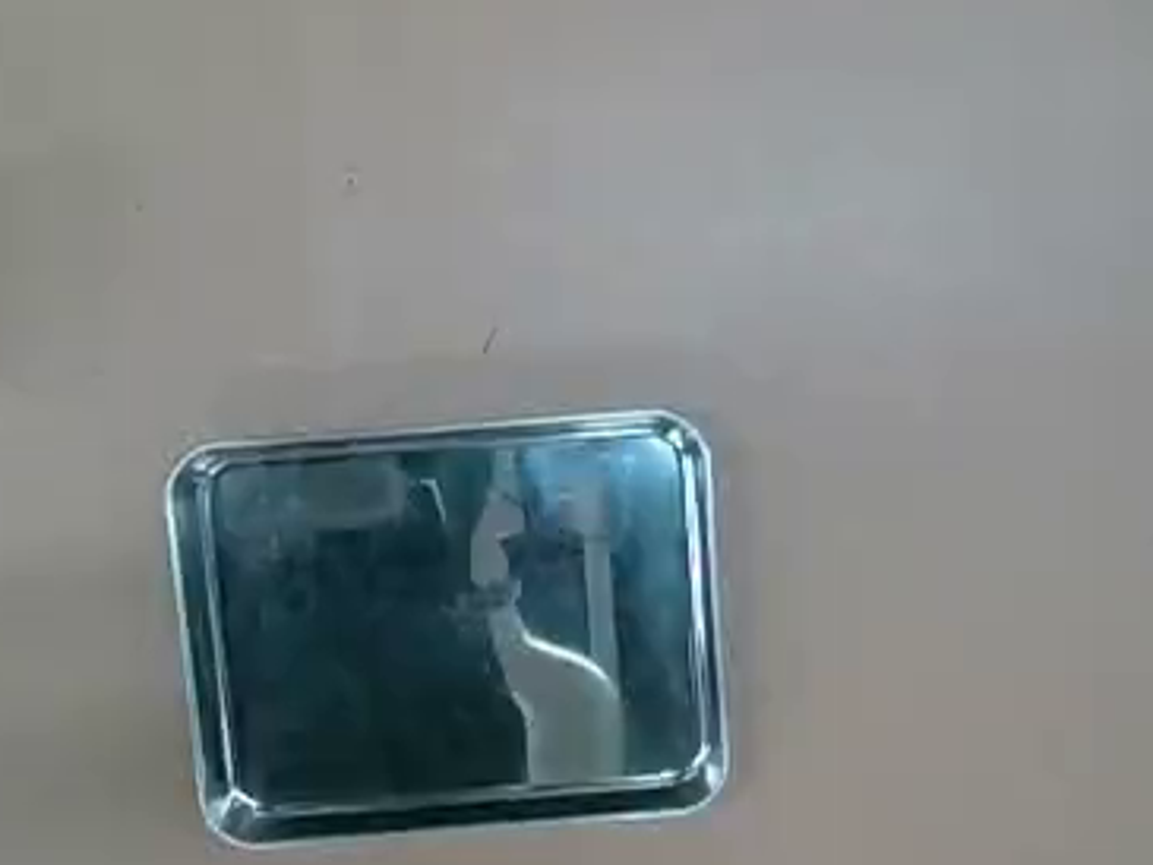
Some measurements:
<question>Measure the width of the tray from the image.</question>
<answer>27.0 centimetres</answer>
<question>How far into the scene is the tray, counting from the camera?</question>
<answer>61.4 centimetres</answer>
